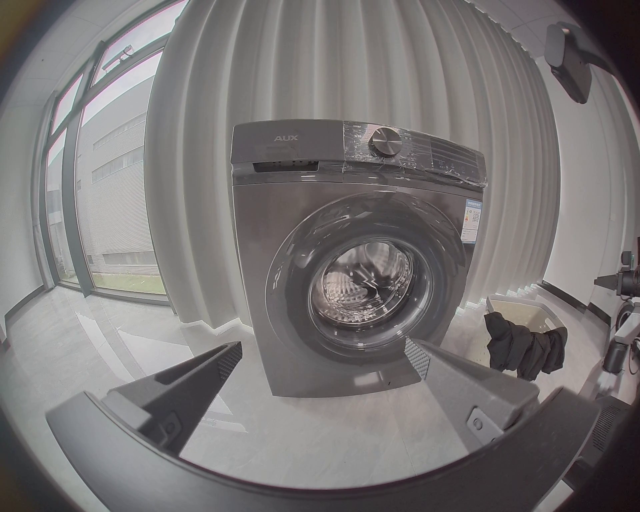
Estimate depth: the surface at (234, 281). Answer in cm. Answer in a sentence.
The surface at (234, 281) lies at roughly 81.3 centimeters from the camera.
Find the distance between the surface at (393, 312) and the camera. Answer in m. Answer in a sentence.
The camera sees the surface at (393, 312) at a depth of 0.465 meters.
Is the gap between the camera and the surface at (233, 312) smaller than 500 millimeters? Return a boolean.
False
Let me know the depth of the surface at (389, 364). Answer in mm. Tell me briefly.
The surface at (389, 364) is at a depth of 425 millimeters.
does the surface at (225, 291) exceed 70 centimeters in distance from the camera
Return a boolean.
True
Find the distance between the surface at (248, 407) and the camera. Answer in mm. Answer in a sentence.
In this image, the depth of the surface at (248, 407) is roughly 482 millimeters.
